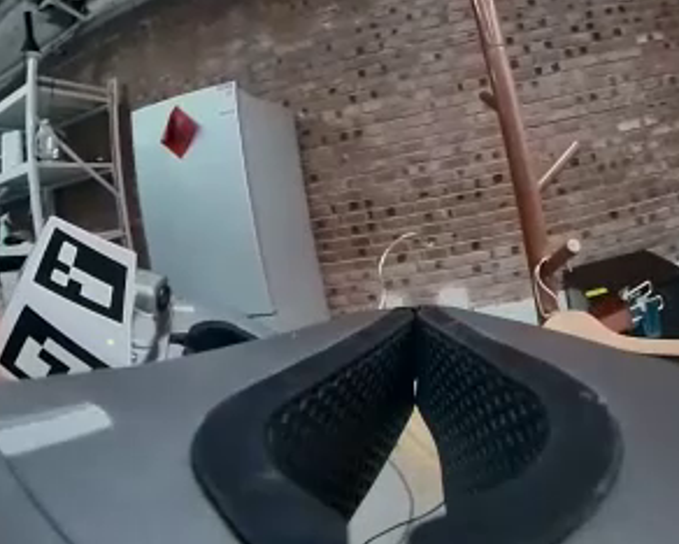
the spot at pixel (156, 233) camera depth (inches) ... 55
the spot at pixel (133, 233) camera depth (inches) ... 87
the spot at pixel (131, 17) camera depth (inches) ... 74
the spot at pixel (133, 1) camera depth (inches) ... 71
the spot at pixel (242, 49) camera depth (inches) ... 66
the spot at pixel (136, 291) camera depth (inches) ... 9
